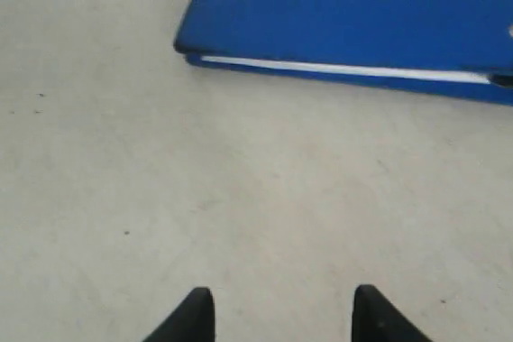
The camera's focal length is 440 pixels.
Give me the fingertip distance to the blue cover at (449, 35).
Approx. 0.119 metres.
